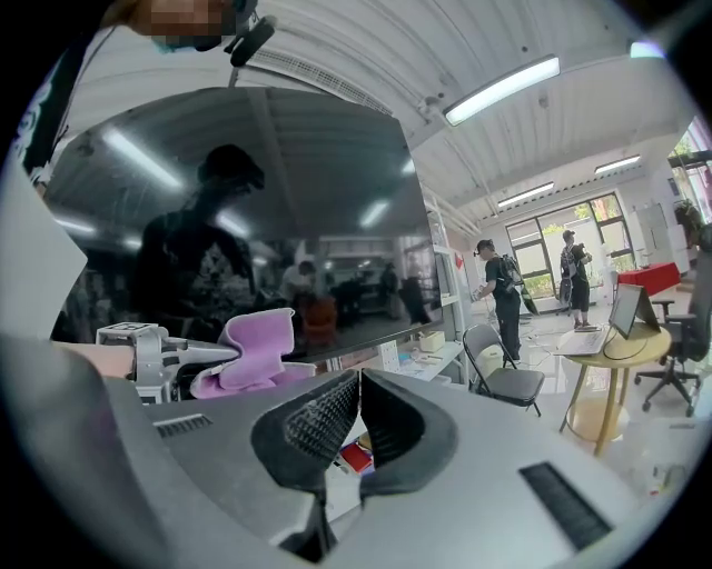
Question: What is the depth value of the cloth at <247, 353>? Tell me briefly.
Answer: The cloth at <247, 353> sits 20.5 cm from the camera.

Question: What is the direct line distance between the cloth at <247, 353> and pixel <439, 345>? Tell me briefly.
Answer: Measured in 3D, the distance from the cloth at <247, 353> to pixel <439, 345> is 149.1 cm.

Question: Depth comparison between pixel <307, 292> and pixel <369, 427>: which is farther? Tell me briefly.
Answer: Between pixel <307, 292> and pixel <369, 427>, the greater distance from the camera belongs to pixel <307, 292>.

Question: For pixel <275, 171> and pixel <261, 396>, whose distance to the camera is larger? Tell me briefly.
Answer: Of pixel <275, 171> and pixel <261, 396>, the one farther from the camera is pixel <275, 171>.

